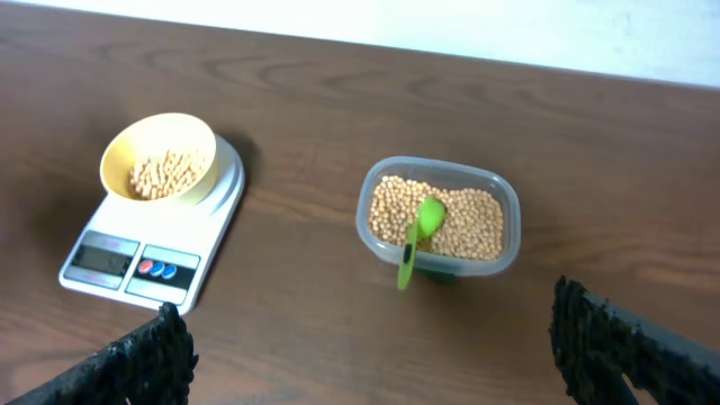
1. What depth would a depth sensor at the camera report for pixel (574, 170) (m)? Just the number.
0.492
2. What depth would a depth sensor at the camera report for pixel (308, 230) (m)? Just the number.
0.433
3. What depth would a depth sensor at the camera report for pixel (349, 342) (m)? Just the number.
0.367
